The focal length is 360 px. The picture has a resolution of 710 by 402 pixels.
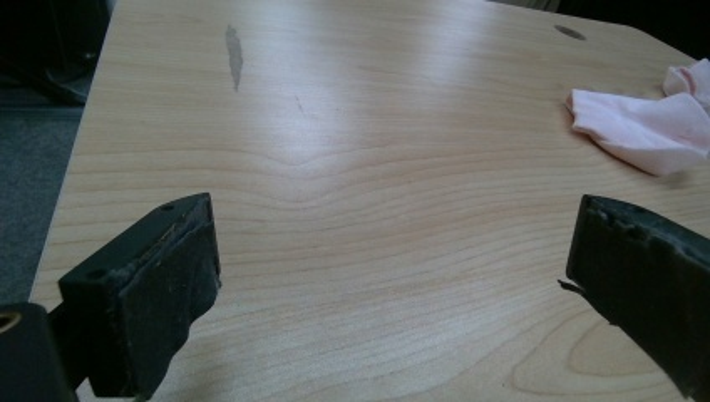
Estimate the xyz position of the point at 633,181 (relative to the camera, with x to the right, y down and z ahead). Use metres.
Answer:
(0.193, -0.014, 0.250)

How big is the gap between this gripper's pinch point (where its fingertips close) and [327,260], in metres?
0.039

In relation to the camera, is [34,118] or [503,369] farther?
[34,118]

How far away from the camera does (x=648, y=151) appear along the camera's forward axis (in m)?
0.252

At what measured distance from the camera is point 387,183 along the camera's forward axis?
18.5cm

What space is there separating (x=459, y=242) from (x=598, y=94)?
230mm

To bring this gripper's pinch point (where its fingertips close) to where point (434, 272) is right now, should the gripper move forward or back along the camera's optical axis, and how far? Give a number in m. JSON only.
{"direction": "forward", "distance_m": 0.038}

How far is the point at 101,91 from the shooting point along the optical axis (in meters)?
0.181

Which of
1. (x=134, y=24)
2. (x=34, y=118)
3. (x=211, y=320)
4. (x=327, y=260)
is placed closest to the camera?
(x=211, y=320)

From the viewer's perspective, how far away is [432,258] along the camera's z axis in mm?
156

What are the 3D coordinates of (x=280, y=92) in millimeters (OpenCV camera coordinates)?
(-45, -66, 219)

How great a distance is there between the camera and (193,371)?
0.105m

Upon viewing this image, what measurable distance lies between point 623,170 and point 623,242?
0.231 metres

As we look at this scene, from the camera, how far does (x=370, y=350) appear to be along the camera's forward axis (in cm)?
12.2

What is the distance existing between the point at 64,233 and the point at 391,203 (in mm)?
128

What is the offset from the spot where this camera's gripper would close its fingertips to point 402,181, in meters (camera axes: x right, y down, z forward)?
(0.015, -0.018, 0.075)

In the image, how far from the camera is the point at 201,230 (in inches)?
3.21

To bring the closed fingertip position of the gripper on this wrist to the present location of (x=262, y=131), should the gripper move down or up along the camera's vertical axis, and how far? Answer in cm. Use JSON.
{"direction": "up", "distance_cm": 4.4}

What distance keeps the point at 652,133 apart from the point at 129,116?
13.71 inches

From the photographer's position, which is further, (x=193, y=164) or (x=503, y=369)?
(x=193, y=164)

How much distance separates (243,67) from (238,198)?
0.115 metres

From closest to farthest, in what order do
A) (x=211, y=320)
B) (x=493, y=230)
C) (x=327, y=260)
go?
(x=211, y=320) < (x=327, y=260) < (x=493, y=230)

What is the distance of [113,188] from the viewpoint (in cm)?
14.2

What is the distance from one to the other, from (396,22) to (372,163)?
0.233m

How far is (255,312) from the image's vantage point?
0.121m

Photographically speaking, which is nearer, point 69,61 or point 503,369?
point 503,369

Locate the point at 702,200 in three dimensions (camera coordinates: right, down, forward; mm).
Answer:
(245, -1, 255)
